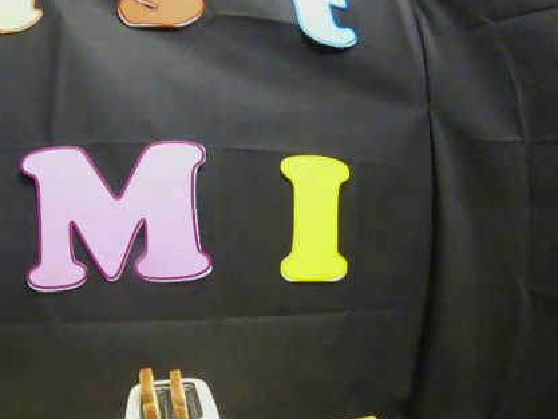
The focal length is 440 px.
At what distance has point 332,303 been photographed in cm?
94.0

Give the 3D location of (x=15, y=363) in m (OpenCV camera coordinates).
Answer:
(-0.503, 0.320, 0.680)

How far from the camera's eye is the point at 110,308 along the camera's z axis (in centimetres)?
76.6

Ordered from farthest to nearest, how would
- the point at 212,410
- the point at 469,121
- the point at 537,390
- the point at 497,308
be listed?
the point at 469,121 → the point at 497,308 → the point at 537,390 → the point at 212,410

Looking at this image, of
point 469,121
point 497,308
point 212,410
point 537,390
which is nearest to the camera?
point 212,410

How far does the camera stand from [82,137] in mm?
804

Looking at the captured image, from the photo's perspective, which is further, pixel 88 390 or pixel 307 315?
pixel 307 315

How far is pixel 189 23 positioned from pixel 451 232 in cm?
83.0

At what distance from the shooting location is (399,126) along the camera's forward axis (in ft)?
3.563

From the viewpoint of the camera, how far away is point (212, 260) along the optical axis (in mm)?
855

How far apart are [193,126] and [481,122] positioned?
0.717 metres

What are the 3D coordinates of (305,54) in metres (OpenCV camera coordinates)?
(0.083, -0.444, 1.026)

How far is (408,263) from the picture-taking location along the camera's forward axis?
1.032m

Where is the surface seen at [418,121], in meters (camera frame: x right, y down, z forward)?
(0.372, -0.284, 1.114)

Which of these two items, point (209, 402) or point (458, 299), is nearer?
point (209, 402)

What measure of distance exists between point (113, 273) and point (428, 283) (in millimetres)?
748

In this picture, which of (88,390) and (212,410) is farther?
(88,390)

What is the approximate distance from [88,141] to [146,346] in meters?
0.483

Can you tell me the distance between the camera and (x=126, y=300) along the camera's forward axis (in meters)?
0.780

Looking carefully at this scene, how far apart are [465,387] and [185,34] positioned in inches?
45.70

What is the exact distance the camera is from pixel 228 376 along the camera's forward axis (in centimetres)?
82.8

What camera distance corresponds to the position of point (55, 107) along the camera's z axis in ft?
2.608

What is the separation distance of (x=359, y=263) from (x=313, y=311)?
166 millimetres
